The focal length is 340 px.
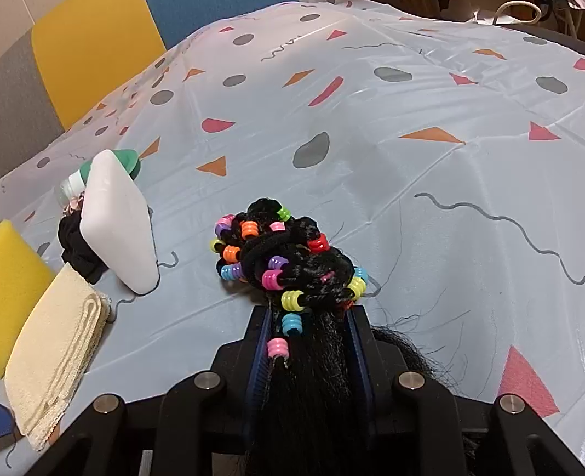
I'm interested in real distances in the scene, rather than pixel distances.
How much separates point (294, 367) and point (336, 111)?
0.622ft

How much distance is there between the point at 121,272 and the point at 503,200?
19.9 cm

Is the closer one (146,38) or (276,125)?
(276,125)

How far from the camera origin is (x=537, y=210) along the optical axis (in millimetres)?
129

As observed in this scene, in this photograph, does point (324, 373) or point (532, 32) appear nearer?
point (324, 373)

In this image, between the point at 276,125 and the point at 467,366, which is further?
the point at 276,125

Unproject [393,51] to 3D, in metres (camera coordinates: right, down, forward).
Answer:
(0.099, -0.185, 0.288)

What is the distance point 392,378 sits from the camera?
79mm

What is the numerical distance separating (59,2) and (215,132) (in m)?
1.111

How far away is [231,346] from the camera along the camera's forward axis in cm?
9.7

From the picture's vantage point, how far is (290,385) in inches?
3.78

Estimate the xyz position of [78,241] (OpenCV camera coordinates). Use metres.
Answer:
(-0.142, 0.003, 0.191)

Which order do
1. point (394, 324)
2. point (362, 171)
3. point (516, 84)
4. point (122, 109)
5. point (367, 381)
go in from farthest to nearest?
point (122, 109), point (516, 84), point (362, 171), point (394, 324), point (367, 381)

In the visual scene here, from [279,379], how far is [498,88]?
0.261 meters

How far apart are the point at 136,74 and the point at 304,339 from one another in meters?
0.908

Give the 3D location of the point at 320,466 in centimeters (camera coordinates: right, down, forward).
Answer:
(0.7, 6.4, 7.8)

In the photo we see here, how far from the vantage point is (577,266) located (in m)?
0.104

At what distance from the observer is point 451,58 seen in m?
0.263

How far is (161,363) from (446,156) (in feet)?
0.597

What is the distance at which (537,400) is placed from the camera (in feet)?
0.257

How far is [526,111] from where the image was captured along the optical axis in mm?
185

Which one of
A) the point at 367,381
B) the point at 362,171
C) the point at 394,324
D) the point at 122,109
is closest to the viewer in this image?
the point at 367,381

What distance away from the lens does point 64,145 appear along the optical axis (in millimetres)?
552
